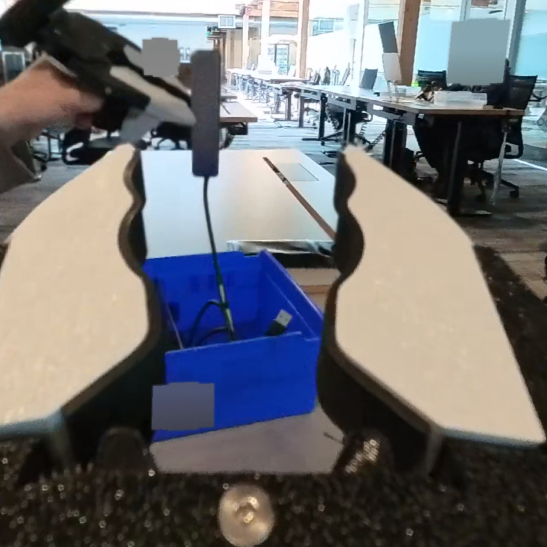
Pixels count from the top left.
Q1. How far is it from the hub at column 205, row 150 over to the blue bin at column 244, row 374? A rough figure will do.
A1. A straight line from the hub at column 205, row 150 to the blue bin at column 244, row 374 would be 22 cm long.

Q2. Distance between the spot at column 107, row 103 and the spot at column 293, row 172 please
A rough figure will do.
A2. The real-world distance between the spot at column 107, row 103 and the spot at column 293, row 172 is approximately 117 cm.

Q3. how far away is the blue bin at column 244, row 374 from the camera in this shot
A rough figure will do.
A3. The blue bin at column 244, row 374 lies at roughly 48 cm from the camera.

